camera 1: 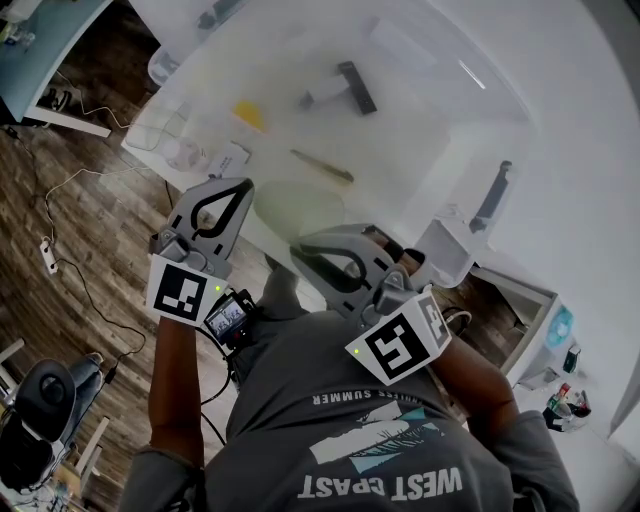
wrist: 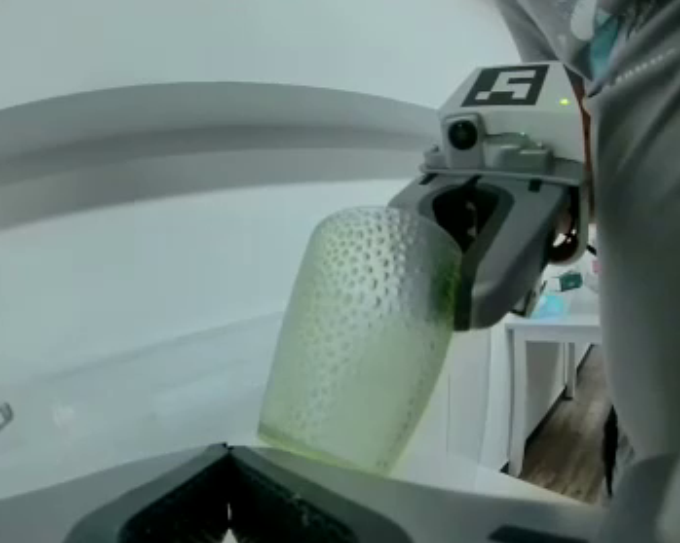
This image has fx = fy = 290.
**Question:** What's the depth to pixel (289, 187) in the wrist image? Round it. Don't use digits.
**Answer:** Sixty-five centimetres

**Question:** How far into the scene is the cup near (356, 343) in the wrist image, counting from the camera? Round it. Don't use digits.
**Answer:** Ten centimetres

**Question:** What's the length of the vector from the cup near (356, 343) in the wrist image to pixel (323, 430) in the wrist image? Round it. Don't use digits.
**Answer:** Three centimetres

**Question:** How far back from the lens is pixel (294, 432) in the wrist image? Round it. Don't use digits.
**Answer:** Ten centimetres

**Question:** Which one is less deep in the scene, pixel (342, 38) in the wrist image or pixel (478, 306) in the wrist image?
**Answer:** Pixel (478, 306) in the wrist image

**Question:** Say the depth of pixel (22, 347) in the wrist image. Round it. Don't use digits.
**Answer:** Twenty-nine centimetres

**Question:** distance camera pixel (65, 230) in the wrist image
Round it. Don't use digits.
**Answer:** Thirty-five centimetres

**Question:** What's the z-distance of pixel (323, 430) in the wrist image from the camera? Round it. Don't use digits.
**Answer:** Ten centimetres

